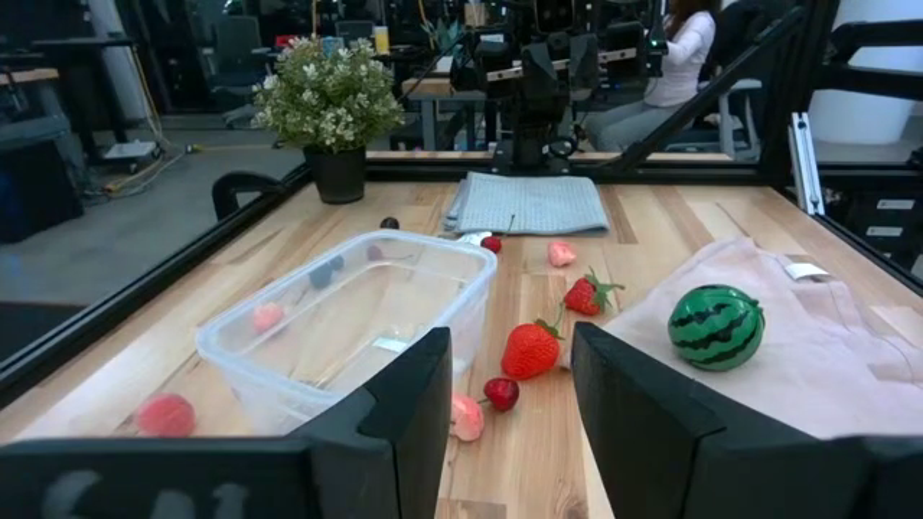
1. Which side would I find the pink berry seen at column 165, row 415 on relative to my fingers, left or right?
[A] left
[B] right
[A]
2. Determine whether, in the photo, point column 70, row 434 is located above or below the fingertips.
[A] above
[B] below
[B]
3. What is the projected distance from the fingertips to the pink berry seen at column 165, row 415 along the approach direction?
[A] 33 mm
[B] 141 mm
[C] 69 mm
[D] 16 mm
[B]
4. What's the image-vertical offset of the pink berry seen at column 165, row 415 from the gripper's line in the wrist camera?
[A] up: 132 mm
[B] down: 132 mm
[B]
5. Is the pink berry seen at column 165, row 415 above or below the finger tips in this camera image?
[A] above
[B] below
[B]
